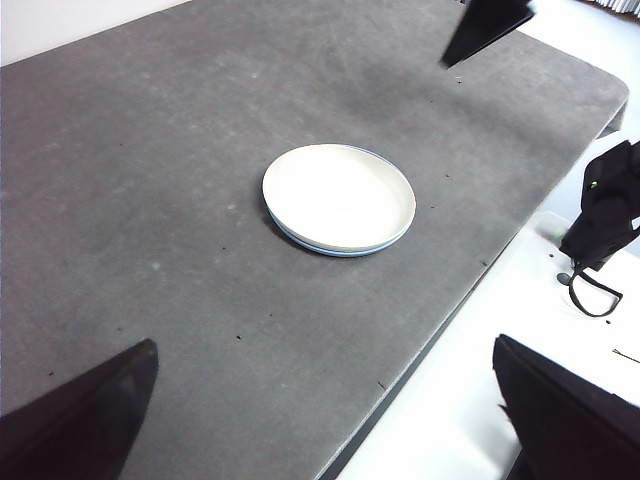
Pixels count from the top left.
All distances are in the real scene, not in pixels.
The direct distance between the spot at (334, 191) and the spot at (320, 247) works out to 10.3 centimeters.
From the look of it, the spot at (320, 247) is 55.8 centimeters from the camera.
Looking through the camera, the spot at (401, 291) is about 54.5 centimeters away.
